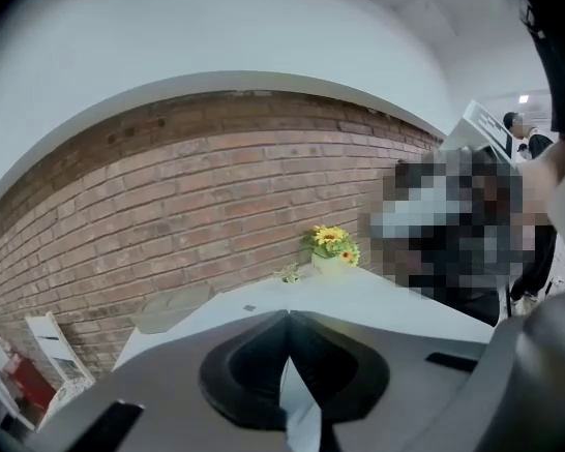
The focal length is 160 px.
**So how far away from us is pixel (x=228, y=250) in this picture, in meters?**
0.519 meters.

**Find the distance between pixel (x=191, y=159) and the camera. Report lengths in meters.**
0.448 meters.

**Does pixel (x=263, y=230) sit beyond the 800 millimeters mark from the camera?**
Nope.

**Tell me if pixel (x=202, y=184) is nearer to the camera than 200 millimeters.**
Nope.

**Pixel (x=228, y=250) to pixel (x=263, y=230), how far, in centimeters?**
14.2 centimeters.

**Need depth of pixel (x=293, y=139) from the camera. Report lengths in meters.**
0.555 meters.

